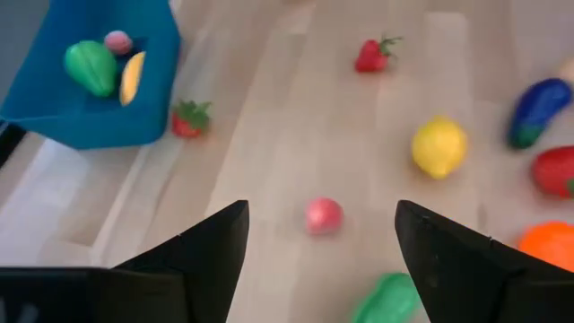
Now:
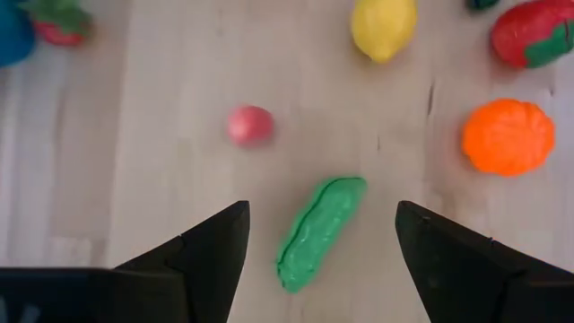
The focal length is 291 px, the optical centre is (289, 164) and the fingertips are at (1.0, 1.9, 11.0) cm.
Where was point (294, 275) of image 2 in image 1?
out of view
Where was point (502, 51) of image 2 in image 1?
[544, 182]
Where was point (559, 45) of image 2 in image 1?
out of view
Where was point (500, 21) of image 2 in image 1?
[540, 159]
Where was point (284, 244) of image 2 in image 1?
out of view
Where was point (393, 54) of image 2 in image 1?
[448, 172]
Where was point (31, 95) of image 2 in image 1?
[149, 169]
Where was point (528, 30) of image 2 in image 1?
[566, 166]
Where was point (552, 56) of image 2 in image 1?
out of view
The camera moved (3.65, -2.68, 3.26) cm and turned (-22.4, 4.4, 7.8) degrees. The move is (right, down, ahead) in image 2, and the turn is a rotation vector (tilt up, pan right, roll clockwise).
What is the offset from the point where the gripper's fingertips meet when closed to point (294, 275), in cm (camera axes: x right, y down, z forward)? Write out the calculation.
Match in image 1: out of view, so can't triangulate
Depth by eye: about 18.4 cm
Right of the camera = (x - centre x) * depth / focal length = (294 - 289) * 18.4 / 291 = 0.3 cm
Down from the camera = (y - centre y) * depth / focal length = (275 - 164) * 18.4 / 291 = 7.0 cm
From the fingertips = (right, down, depth) - fingertips = (0.3, 7.0, 18.4) - (1.0, 1.9, 11.0) = (-0.7, 5.1, 7.4) cm
Between the fingers? no
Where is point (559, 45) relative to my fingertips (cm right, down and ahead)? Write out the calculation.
Match in image 1: out of view, so can't triangulate
Depth by eye: about 18.0 cm
Right of the camera = (x - centre x) * depth / focal length = (559 - 289) * 18.0 / 291 = 16.7 cm
Down from the camera = (y - centre y) * depth / focal length = (45 - 164) * 18.0 / 291 = -7.4 cm
From the fingertips = (right, down, depth) - fingertips = (16.7, -7.4, 18.0) - (1.0, 1.9, 11.0) = (15.7, -9.3, 7.0) cm
Between the fingers? no
